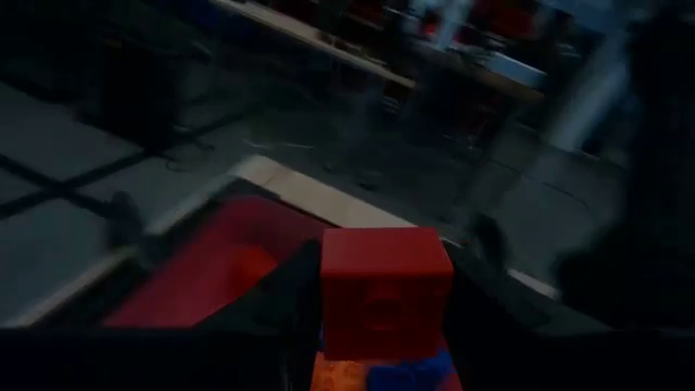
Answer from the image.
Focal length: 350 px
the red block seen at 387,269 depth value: 8 centimeters
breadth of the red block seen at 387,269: 3 centimeters
